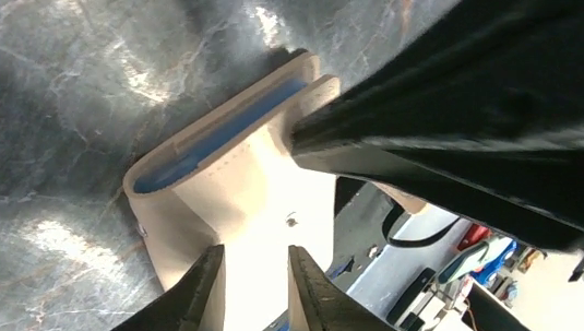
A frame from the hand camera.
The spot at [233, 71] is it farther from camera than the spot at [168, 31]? Yes
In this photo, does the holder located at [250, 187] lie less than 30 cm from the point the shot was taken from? Yes
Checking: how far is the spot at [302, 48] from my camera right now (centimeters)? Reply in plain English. In camera coordinates, the spot at [302, 48] has a depth of 15.3 cm.
